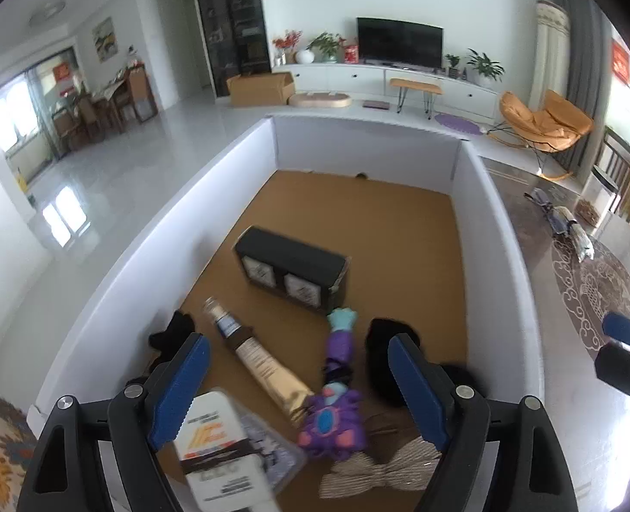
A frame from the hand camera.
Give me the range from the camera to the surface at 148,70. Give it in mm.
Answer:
2368 millimetres
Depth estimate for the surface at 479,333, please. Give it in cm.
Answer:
20.6 centimetres
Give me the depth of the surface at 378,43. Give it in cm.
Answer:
204.6 centimetres
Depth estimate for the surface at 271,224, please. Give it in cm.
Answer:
34.3 centimetres
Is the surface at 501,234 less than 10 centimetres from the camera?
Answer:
nope
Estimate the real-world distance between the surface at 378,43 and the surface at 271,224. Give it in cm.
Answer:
283.2 centimetres
